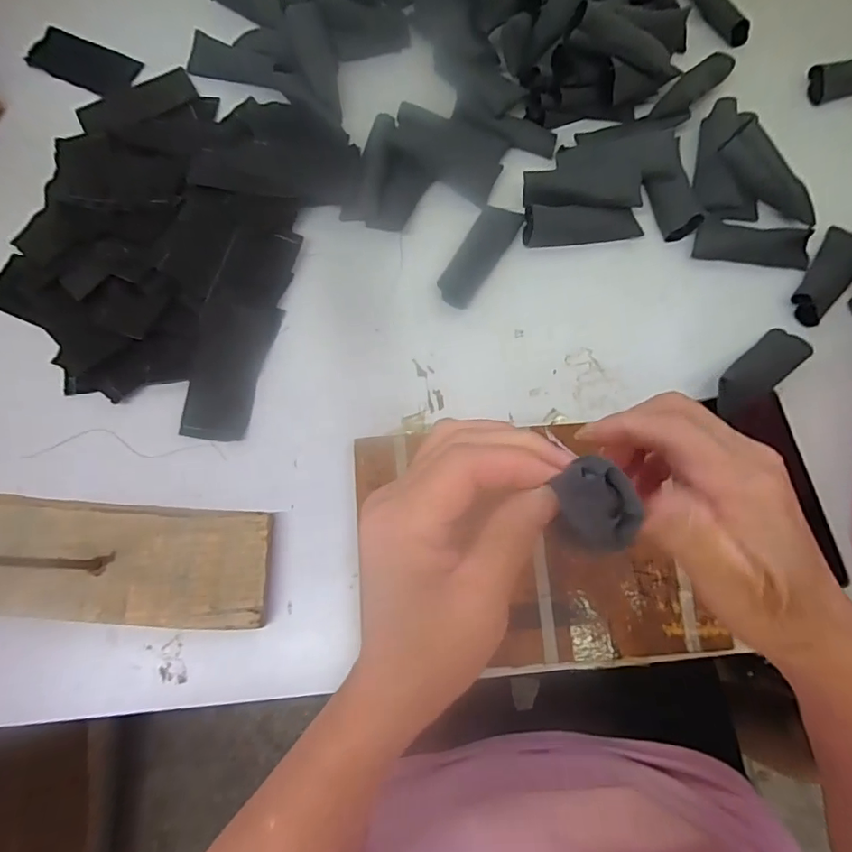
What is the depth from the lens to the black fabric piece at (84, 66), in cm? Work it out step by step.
Edges: (34, 43), (132, 83)
Real size parallel to the image plane ≈ 11.0 cm
Size in pixels = √((132 − 34)² + (83 − 43)²) = 106 px
Focal length ≈ 510 px
Depth = focal length × real size / size in pixels = 510 × 11.0 / 106 = 52.9 cm
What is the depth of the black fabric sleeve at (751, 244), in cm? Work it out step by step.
Edges: (693, 240), (807, 254)
Real size parallel to the image plane ≈ 10.3 cm
Size in pixels = √((807 − 693)² + (254 − 240)²) = 115 px
Depth = focal length × real size / size in pixels = 510 × 10.3 / 115 = 45.7 cm
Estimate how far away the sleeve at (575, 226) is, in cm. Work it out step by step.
Edges: (523, 231), (642, 231)
Real size parallel to the image plane ≈ 10.7 cm
Size in pixels = 642 − 523 = 119 px
Depth = focal length × real size / size in pixels = 510 × 10.7 / 119 = 45.9 cm
